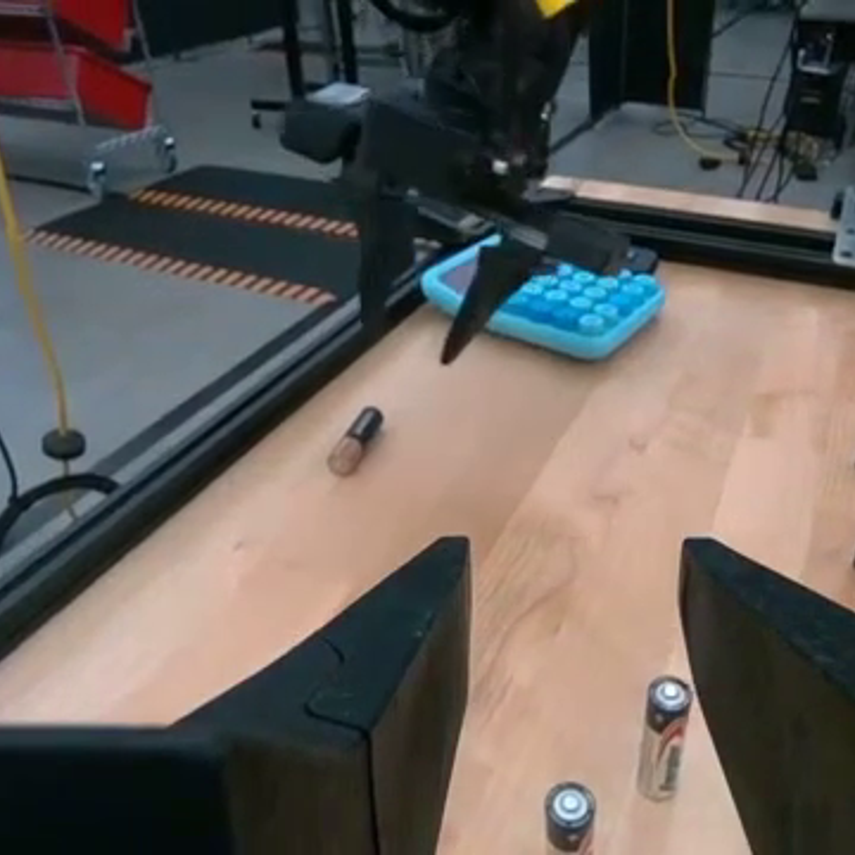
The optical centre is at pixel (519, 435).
where's the small dark-and-silver cylindrical battery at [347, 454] relative to the fingertips? xyz in centimeters, axes x right, y down, z forward
=> [-10.3, -0.9, 30.9]
What translation, in centimeters, carries the fingertip point onto the blue calculator? Express it along the camera axes: x right, y down, z forward.
=> [2.6, -10.1, 40.5]
